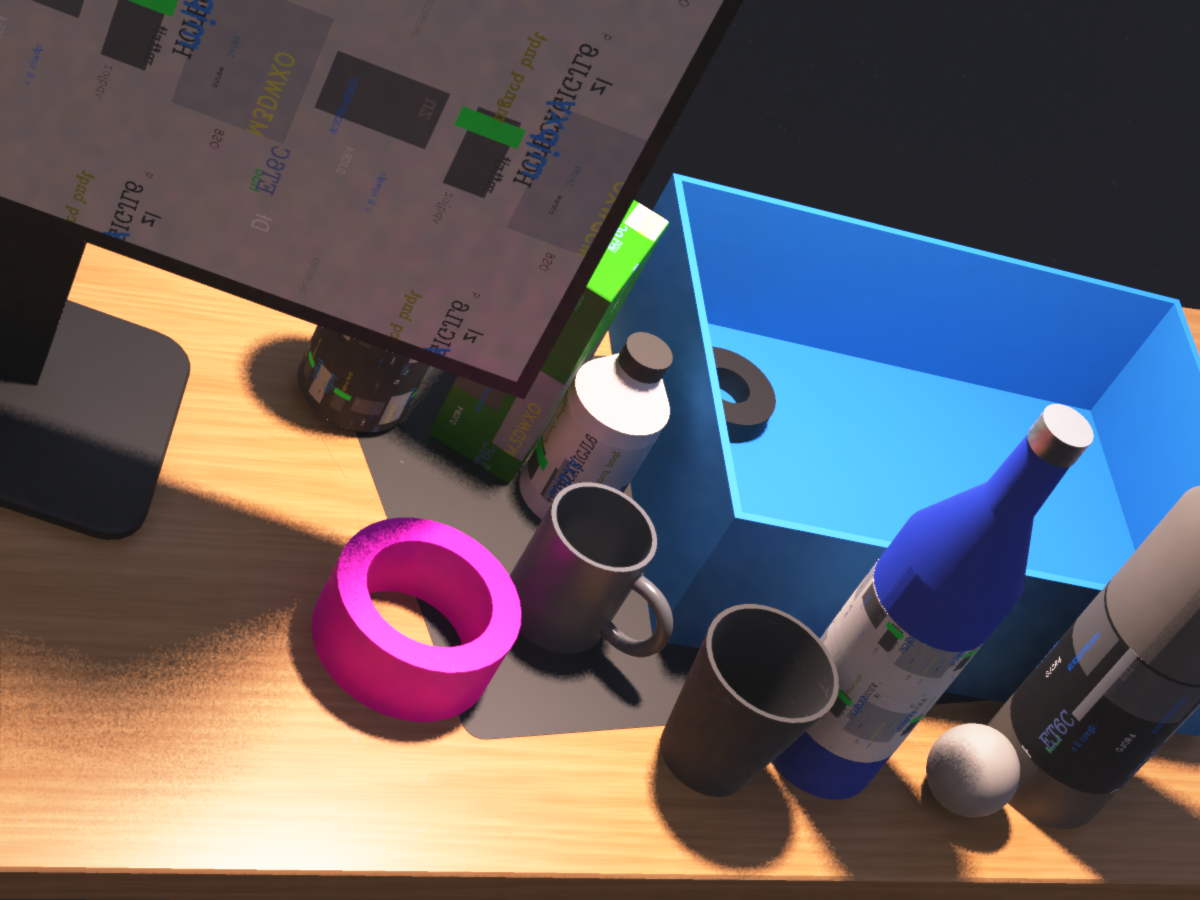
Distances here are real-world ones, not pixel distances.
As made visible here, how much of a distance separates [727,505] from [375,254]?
0.864ft

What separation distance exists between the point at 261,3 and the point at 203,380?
1.113 ft

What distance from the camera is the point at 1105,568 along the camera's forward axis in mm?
1707

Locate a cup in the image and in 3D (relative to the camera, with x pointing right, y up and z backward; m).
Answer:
[765,675], at (0.098, -0.133, -1.437)

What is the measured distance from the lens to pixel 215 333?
4.990ft

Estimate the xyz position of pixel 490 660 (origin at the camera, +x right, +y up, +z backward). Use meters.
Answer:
(-0.061, -0.118, -1.365)

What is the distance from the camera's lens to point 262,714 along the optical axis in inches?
52.75

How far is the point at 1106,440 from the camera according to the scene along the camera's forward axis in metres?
1.80

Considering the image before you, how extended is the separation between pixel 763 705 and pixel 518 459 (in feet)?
0.72

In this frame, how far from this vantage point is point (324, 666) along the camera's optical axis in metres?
1.38

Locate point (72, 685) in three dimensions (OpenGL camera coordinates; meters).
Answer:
(-0.282, -0.126, -1.303)

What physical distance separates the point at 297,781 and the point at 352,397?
26.8 cm

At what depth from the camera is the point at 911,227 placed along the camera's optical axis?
132.38 inches

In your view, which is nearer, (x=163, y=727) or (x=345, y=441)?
(x=163, y=727)

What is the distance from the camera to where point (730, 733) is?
1.38m

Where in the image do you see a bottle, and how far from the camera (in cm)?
(929, 610), 134.5 cm

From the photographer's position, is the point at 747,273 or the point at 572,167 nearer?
the point at 572,167

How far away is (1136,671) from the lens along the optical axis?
142.3 cm

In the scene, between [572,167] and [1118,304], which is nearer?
[572,167]
